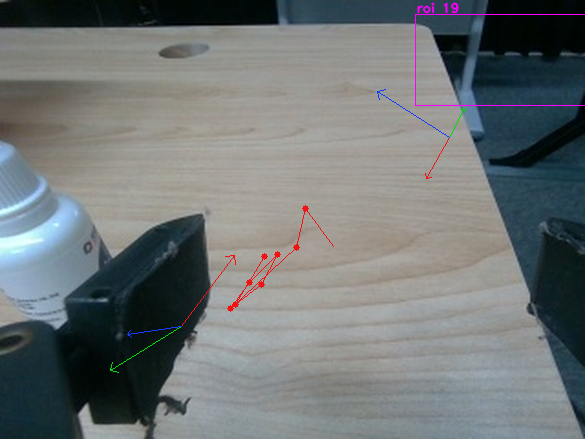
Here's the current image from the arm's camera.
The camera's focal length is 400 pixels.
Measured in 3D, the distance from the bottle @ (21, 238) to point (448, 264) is 0.152 m.
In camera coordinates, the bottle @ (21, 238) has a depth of 0.120 m.
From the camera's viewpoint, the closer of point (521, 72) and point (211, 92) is point (211, 92).
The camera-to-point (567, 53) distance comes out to 1.681 m.
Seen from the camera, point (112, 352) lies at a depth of 0.065 m.
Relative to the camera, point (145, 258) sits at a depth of 0.075 m.
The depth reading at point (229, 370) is 0.139 m.
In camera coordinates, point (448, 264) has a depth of 0.166 m.
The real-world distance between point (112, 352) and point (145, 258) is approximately 0.017 m.
